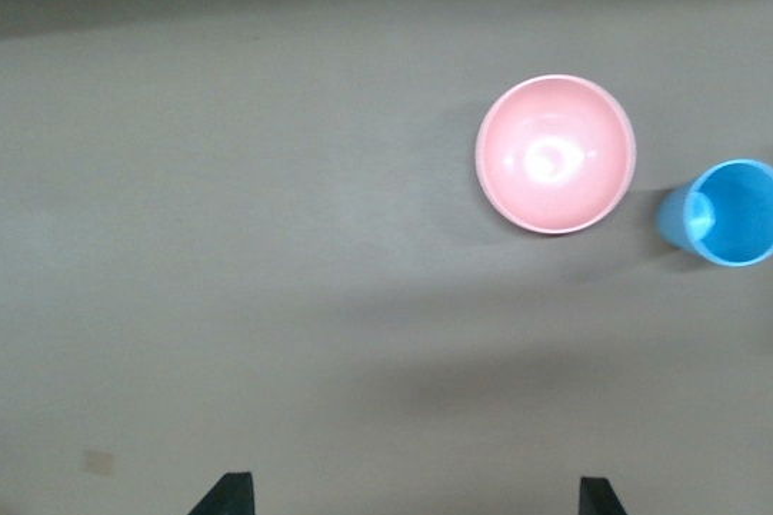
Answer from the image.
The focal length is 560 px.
Input: Is the strip of image to the left of the pink bowl @ (556, 155) wider than the strip to its right?
Output: yes
Input: If every pixel's x were replaced by width minus x, which side would the blue cup land on, right or left?
Output: left
